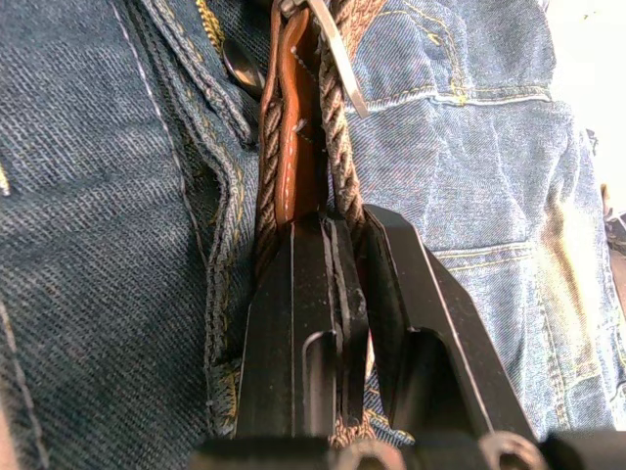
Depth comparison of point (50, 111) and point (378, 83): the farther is point (378, 83).
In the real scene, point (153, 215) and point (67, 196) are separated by 1.7 cm, point to point.
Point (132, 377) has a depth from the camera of 7.9 cm.
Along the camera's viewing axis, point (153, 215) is 8.8 cm out.
